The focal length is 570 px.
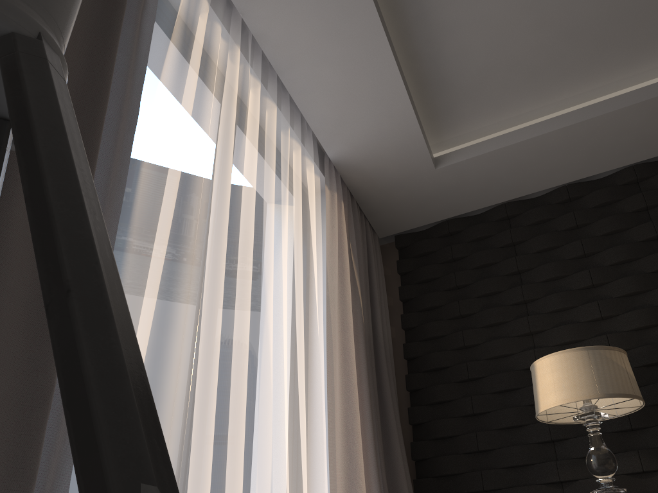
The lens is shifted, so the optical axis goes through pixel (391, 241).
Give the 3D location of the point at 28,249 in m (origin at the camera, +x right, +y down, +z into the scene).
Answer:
(-0.63, 0.01, 0.98)

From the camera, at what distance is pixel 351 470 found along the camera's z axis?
2512mm

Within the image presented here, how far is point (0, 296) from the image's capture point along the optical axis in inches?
34.5

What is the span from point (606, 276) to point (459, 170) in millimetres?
1043

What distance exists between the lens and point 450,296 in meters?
3.60

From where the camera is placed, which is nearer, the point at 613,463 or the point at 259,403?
the point at 259,403

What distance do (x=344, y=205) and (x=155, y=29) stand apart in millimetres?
1715

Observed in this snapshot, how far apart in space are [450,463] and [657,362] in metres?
1.22

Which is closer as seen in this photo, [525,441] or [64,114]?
[64,114]

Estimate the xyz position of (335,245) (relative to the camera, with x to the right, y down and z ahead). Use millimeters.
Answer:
(-292, 25, 2982)

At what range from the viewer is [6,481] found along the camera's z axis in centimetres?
81

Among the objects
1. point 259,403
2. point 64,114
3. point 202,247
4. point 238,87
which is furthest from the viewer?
point 238,87

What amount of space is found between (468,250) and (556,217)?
59 centimetres

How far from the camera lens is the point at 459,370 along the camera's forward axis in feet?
10.9

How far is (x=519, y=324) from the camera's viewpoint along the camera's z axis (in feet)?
10.8

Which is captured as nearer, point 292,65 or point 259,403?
point 259,403

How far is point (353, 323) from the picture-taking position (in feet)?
9.71

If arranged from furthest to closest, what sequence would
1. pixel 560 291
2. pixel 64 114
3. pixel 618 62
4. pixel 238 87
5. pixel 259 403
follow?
pixel 560 291
pixel 618 62
pixel 238 87
pixel 259 403
pixel 64 114

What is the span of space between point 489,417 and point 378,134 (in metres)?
1.68

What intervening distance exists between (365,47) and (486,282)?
5.37ft

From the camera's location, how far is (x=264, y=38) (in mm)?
2471

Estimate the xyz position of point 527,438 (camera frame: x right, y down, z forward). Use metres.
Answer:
(0.73, 1.05, 3.02)

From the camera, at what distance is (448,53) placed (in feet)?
9.31
